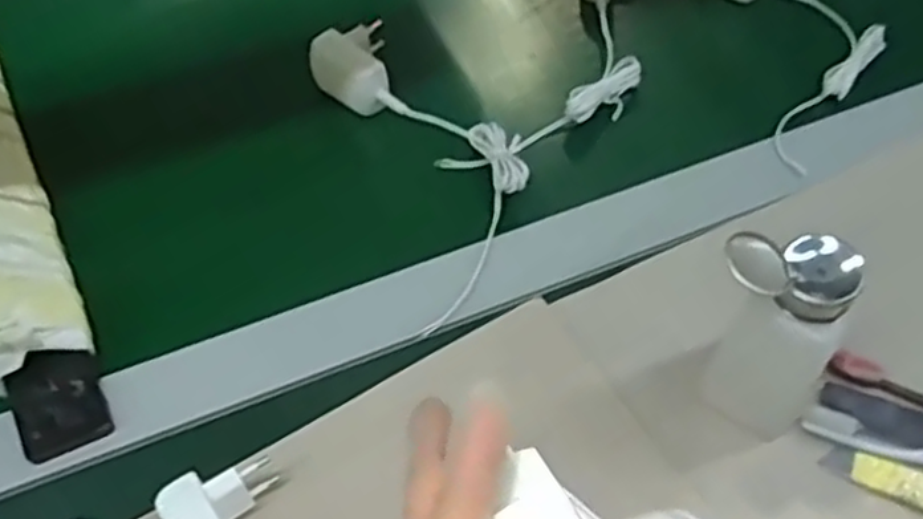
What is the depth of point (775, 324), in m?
0.43
